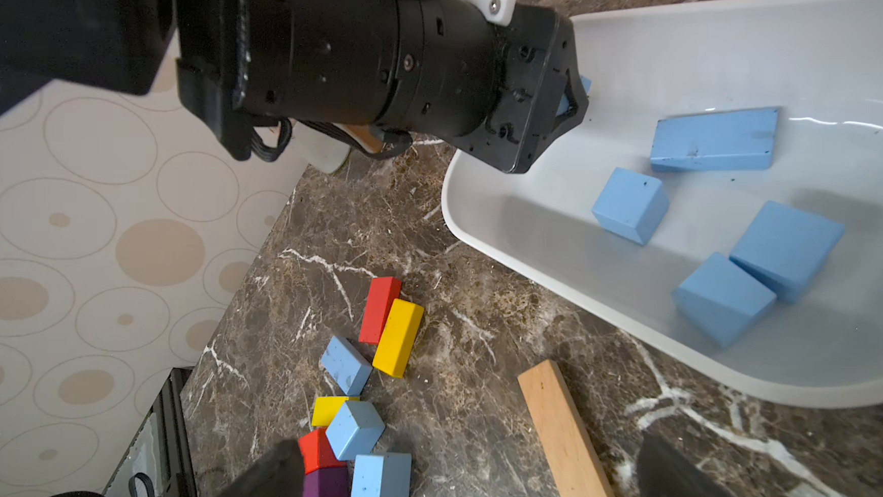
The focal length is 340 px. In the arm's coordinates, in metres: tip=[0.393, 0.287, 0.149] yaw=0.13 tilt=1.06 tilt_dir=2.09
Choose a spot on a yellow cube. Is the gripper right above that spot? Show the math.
Yellow cube: at (405, 317)
Where the gripper would land: (595, 455)
Gap right in the picture ≈ -0.149 m
Gap up in the picture ≈ 0.098 m
Picture right, in the arm's axes = (cos(yaw), sin(yaw)) = (cos(0.13), sin(0.13)) = (0.992, 0.130)
Picture up, in the arm's axes = (-sin(yaw), cos(yaw)) = (-0.130, 0.992)
Move = gap right · picture right + gap up · picture up = -0.149 · (0.992, 0.130) + 0.098 · (-0.130, 0.992) = (-0.161, 0.078) m
Goal = tip + move = (0.393, 0.287) + (-0.161, 0.078) = (0.232, 0.365) m
Distance to move = √((-0.161)² + 0.078²) = 0.179 m
Lined up (within 0.02 m)? 0.179 ≥ 0.02, so no
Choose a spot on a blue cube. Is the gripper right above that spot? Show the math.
Blue cube: at (787, 243)
Where the gripper would land: (595, 455)
Gap right in the picture ≈ 0.104 m
Gap up in the picture ≈ 0.080 m
Picture right, in the arm's axes = (cos(yaw), sin(yaw)) = (cos(0.13), sin(0.13)) = (0.992, 0.130)
Picture up, in the arm's axes = (-sin(yaw), cos(yaw)) = (-0.130, 0.992)
Move = gap right · picture right + gap up · picture up = 0.104 · (0.992, 0.130) + 0.080 · (-0.130, 0.992) = (0.093, 0.093) m
Goal = tip + move = (0.393, 0.287) + (0.093, 0.093) = (0.486, 0.380) m
Distance to move = √(0.093² + 0.093²) = 0.132 m
Lined up (within 0.02 m)? 0.132 ≥ 0.02, so no
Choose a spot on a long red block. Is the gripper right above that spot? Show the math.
Long red block: at (384, 287)
Where the gripper would land: (595, 455)
Gap right in the picture ≈ -0.178 m
Gap up in the picture ≈ 0.130 m
Picture right, in the arm's axes = (cos(yaw), sin(yaw)) = (cos(0.13), sin(0.13)) = (0.992, 0.130)
Picture up, in the arm's axes = (-sin(yaw), cos(yaw)) = (-0.130, 0.992)
Move = gap right · picture right + gap up · picture up = -0.178 · (0.992, 0.130) + 0.130 · (-0.130, 0.992) = (-0.193, 0.106) m
Goal = tip + move = (0.393, 0.287) + (-0.193, 0.106) = (0.200, 0.393) m
Distance to move = √((-0.193)² + 0.106²) = 0.220 m
Lined up (within 0.02 m)? 0.220 ≥ 0.02, so no
